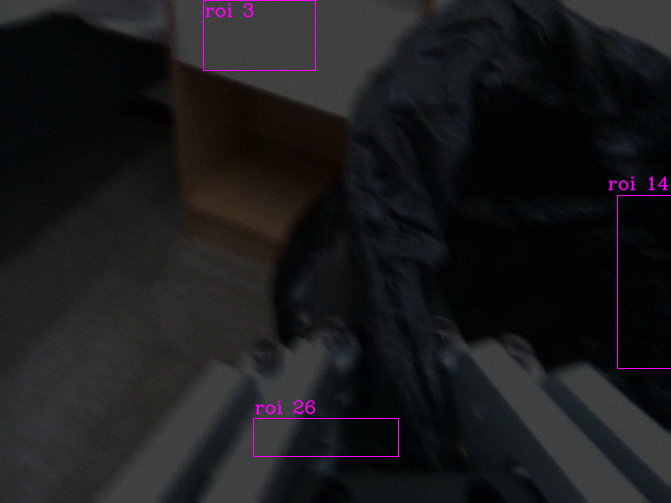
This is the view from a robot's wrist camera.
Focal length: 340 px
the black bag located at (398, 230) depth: 10.1 cm.
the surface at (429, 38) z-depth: 12.5 cm.
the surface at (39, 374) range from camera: 48.4 cm.
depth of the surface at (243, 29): 49.8 cm.
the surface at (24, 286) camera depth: 56.8 cm.
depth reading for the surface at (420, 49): 12.4 cm.
